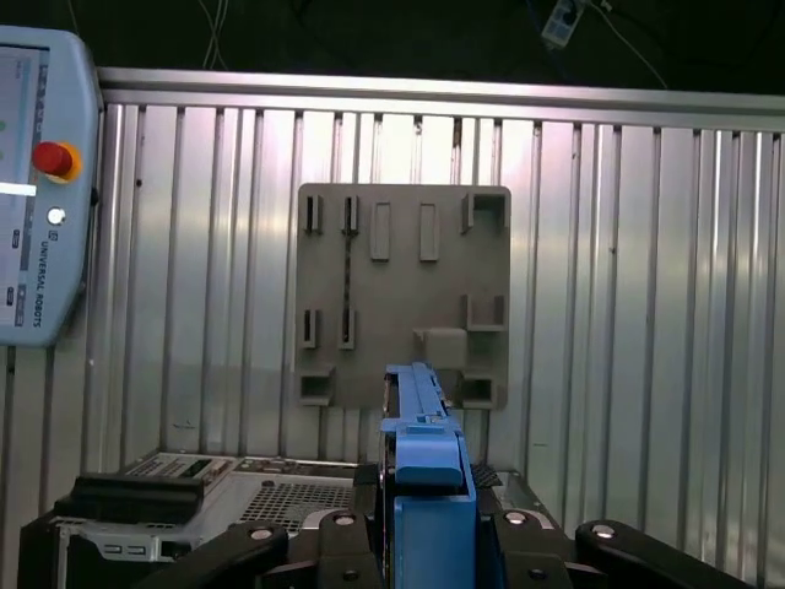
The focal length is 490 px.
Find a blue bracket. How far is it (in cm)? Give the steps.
Location: (434, 527)
Edge pixels: (395, 479), (470, 473)
Size in pixels = sqrt((470 - 395)**2 + (479 - 473)**2) = 75 px
Physical size ~ 2.1 cm
Distance from the camera = focal length * physical size / size in pixels = 490 * 2.1 / 75 = 13.7 cm
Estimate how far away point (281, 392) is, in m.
0.486
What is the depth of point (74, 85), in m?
0.449
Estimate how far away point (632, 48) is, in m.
1.311
